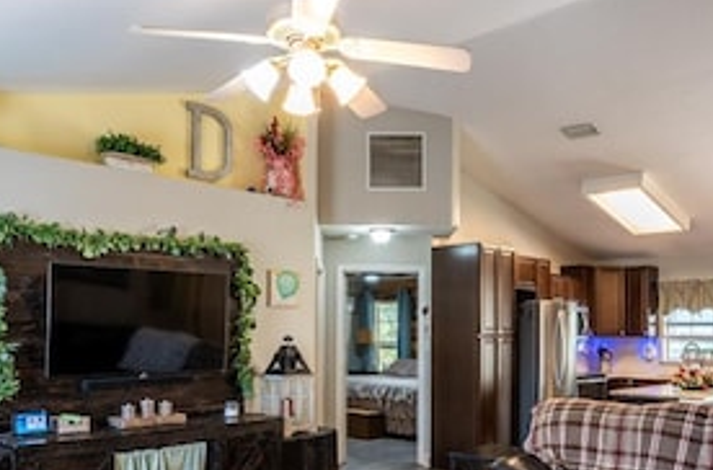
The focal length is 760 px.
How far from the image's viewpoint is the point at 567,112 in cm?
612

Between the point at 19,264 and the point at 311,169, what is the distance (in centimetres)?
251

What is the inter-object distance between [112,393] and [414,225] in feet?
10.2

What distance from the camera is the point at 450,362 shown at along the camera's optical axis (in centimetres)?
717

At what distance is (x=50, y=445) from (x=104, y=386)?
0.71 meters

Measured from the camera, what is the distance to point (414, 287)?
923 cm

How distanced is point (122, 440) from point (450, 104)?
12.4 ft

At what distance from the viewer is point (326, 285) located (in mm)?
7481

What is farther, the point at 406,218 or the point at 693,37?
the point at 406,218

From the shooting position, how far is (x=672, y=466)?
393cm

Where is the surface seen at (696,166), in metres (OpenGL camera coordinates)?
(2.96, 0.57, -6.54)

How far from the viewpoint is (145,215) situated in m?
5.20

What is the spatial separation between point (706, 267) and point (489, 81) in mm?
4465

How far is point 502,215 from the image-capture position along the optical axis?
838 cm

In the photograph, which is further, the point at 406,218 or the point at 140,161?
the point at 406,218

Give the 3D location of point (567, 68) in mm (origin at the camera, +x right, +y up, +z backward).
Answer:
(1502, 1148, -5468)

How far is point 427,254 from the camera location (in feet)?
24.6

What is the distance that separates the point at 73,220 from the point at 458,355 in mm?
3772

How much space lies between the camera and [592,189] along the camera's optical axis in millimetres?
7188

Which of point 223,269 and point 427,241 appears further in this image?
point 427,241

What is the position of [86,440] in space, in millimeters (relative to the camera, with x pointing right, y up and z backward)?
(-1538, -1191, -4285)
